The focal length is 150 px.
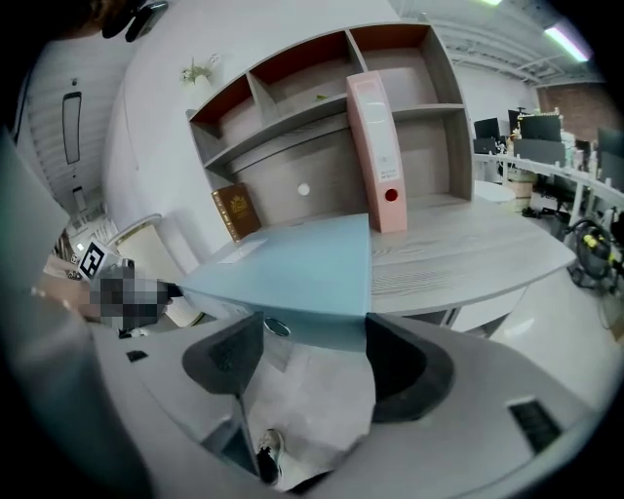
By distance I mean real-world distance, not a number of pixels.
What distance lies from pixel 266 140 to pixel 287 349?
3.412ft

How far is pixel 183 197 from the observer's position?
72.4 centimetres

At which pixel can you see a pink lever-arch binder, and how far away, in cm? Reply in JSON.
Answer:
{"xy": [374, 145], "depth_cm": 22.8}

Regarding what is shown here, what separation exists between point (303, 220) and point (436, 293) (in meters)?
0.490

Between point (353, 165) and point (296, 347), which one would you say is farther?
point (296, 347)

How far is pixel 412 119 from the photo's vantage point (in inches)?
13.45

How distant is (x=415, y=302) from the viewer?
0.145 metres

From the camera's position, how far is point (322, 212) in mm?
590

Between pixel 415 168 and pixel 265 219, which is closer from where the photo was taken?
pixel 415 168

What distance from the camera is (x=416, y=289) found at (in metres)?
0.160

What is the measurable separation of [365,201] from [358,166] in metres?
0.130

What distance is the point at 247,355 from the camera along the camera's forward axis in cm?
6.6

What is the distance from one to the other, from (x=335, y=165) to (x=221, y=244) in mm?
812

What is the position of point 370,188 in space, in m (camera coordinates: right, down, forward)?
(0.133, -0.140, 0.348)

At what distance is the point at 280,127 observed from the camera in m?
0.375

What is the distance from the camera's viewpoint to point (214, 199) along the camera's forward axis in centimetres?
47.2

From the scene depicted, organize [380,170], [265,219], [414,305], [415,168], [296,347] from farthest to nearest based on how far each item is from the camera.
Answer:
[296,347], [265,219], [415,168], [380,170], [414,305]

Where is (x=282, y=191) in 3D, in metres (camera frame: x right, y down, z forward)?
(-0.143, -0.217, 0.579)
